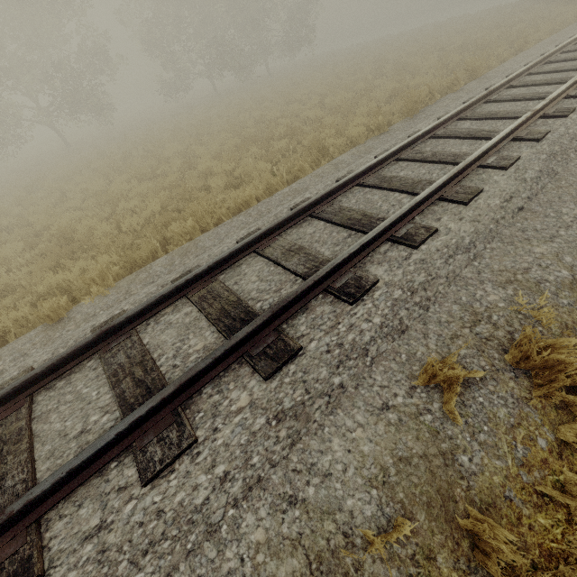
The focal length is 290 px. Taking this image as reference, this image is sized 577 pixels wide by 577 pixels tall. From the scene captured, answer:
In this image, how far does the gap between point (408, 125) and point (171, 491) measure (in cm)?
921

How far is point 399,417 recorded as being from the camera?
2336mm

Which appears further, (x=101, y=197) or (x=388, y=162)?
(x=101, y=197)

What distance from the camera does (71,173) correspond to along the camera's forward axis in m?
15.7

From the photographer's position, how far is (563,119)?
5.43m

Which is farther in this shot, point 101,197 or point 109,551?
point 101,197

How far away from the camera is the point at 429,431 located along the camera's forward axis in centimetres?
222

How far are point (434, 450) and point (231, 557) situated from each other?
1.59 meters

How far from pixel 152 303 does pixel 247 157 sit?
26.1ft

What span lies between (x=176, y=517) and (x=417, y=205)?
442 centimetres

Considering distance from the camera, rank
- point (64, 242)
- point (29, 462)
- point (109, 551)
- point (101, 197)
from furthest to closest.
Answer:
point (101, 197) > point (64, 242) > point (29, 462) > point (109, 551)

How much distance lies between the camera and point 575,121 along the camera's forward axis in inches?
208

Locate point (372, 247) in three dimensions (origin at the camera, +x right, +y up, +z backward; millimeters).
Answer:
(1095, 533, -3748)

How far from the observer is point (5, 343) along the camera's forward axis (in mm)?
5145

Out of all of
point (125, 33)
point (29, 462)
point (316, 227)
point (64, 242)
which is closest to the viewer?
point (29, 462)

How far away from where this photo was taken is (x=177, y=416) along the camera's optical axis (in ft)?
8.52

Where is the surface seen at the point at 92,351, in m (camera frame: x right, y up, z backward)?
(-2.40, -0.77, -3.53)

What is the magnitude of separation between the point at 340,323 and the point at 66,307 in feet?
15.3

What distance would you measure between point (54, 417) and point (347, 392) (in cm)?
302

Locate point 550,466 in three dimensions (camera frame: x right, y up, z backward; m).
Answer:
(1.95, -1.32, -2.14)

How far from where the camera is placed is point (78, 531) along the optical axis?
84.0 inches

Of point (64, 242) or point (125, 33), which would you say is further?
point (125, 33)
